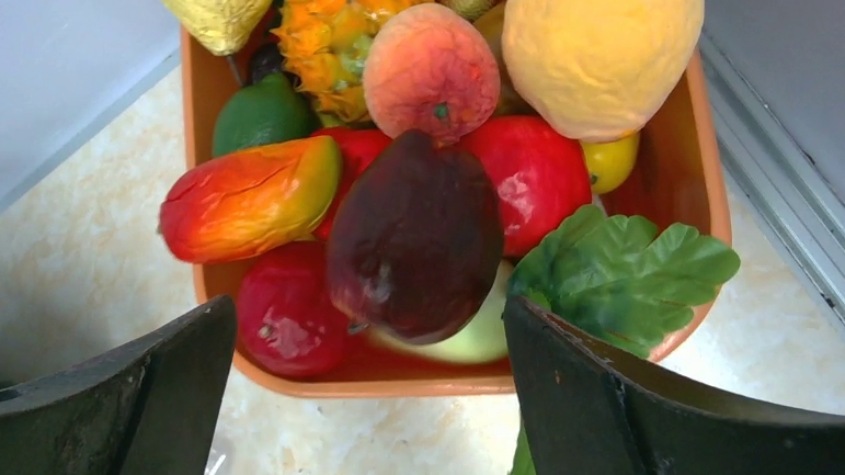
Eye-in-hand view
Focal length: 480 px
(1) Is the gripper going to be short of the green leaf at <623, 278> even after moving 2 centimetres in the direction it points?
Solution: yes
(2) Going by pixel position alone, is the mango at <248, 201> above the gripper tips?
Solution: yes
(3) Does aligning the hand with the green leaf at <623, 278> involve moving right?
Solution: yes
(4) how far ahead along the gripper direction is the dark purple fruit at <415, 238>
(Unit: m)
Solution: about 0.031 metres
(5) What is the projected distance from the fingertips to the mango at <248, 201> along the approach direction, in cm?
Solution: about 7.8 centimetres
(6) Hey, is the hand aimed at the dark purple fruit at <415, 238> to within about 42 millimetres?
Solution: yes
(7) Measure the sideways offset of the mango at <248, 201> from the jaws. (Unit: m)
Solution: left 0.060 metres
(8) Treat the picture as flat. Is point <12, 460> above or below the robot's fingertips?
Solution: below
